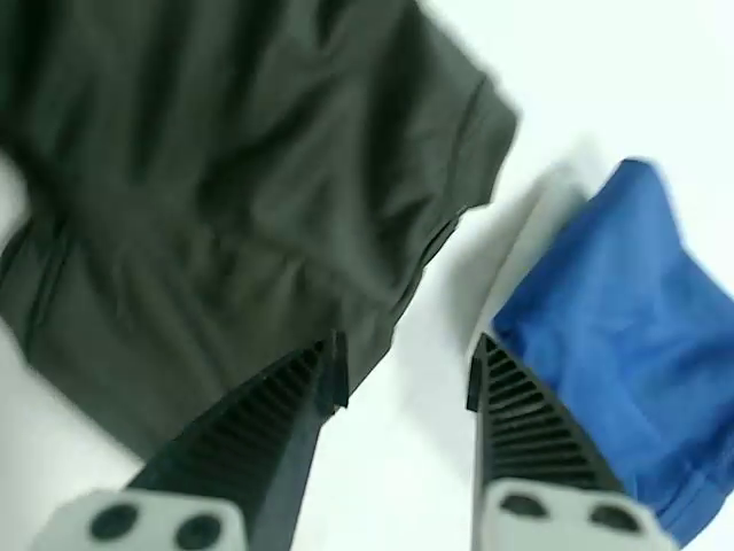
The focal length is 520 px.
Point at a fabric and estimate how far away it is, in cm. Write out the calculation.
Position in the image: (250, 171)
Endpoints: (23, 228), (453, 228)
Span in the image = 453 - 23 = 430 px
Physical span: about 17.0 cm
Depth = focal length * physical span / span in the image = 520 * 17.0 / 430 = 20.6 cm
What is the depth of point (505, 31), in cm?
26.0
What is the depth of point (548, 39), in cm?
27.3
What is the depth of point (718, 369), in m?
0.262
